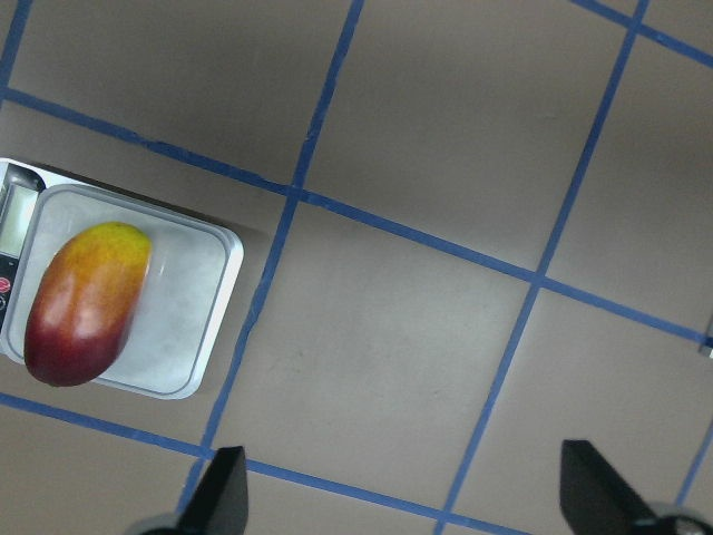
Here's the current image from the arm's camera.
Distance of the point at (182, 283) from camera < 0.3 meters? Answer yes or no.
no

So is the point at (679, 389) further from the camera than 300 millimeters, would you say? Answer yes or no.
yes

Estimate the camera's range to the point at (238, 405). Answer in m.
0.455 meters

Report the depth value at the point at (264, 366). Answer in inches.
17.9 inches

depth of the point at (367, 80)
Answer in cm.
43.7 centimeters

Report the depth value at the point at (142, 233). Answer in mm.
401 millimeters

